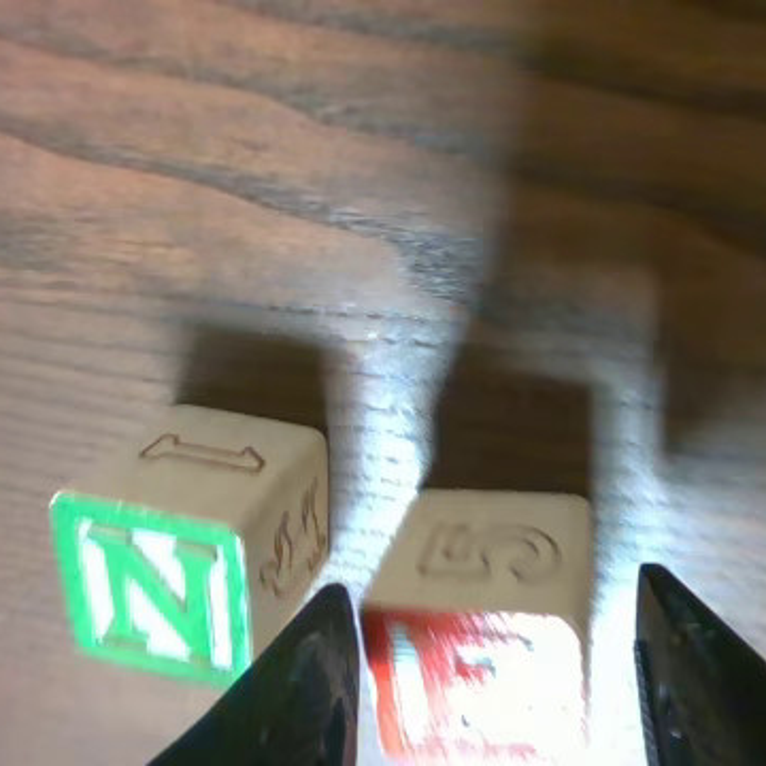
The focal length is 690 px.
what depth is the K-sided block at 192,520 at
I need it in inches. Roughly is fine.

4

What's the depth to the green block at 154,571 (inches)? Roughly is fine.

4

